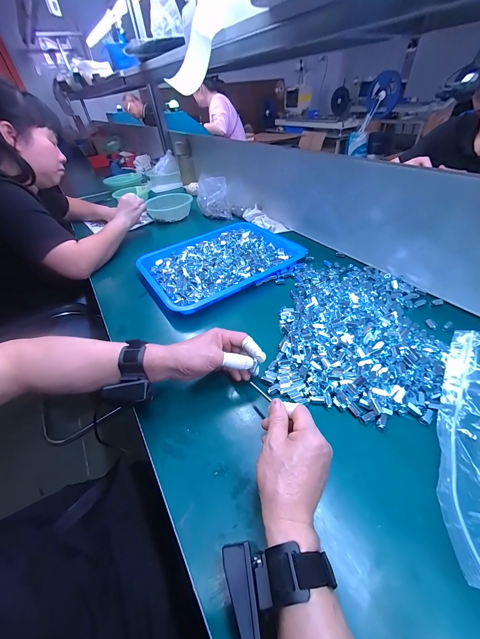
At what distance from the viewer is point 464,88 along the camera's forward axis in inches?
25.86

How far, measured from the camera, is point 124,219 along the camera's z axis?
77.4cm

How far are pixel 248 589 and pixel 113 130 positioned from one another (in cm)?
266.3

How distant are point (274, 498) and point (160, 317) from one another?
2.559 feet

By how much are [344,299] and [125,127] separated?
2.227 metres

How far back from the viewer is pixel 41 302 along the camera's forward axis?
86.6 cm

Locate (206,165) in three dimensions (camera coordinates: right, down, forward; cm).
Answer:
(-16.0, -73.4, 116.3)

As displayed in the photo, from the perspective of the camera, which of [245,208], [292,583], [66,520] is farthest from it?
[245,208]

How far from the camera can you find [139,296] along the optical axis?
84.0cm

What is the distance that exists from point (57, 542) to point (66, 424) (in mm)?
947

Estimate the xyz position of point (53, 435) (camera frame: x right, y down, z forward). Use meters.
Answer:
(-0.823, 0.514, 1.083)

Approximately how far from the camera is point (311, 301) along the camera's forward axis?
510mm

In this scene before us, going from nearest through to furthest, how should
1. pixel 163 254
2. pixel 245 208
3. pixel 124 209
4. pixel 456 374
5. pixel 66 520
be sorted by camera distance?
pixel 456 374 < pixel 66 520 < pixel 163 254 < pixel 124 209 < pixel 245 208

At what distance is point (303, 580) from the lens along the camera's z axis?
193 millimetres

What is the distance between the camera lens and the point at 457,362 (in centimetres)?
31.9

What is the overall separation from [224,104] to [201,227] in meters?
1.457

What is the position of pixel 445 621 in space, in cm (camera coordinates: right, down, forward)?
(18.2, 26.8, 21.7)

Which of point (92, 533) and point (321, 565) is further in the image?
point (92, 533)

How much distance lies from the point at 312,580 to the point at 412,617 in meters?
0.118

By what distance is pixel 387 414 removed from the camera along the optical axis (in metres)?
0.340

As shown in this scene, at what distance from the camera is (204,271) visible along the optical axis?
0.596 meters

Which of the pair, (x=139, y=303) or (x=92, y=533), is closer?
(x=92, y=533)

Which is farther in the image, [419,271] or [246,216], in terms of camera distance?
[246,216]
